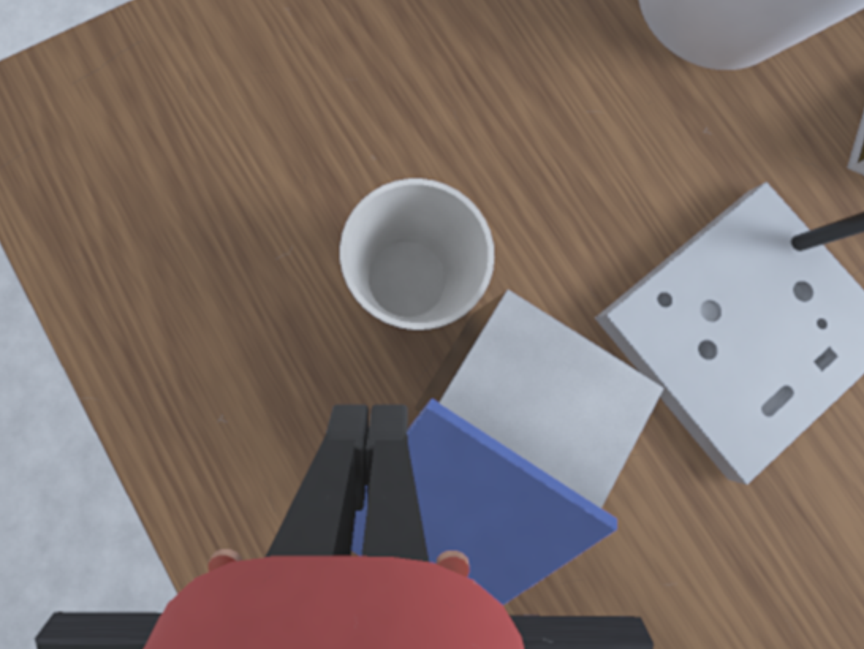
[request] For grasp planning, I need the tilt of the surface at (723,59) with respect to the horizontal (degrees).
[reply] 79°
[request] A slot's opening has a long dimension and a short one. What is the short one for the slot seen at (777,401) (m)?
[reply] 0.01 m
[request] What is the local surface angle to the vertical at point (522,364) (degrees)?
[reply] 90°
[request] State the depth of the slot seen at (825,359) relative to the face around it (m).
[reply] 0.01 m
